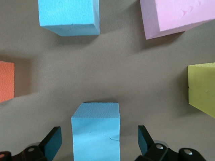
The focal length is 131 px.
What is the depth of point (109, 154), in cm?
15.6
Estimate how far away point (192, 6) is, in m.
0.13
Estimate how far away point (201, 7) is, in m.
0.13
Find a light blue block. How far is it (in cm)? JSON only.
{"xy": [96, 132], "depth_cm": 15.3}
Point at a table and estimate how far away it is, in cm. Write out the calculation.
Position in the image: (127, 77)
Edge pixels: (15, 80), (187, 80)
Apparent size = 187 − 15 = 172 px
Actual size ≈ 27.7 cm
Depth = focal length × actual size ÷ apparent size = 131 × 27.7 ÷ 172 = 21.1 cm
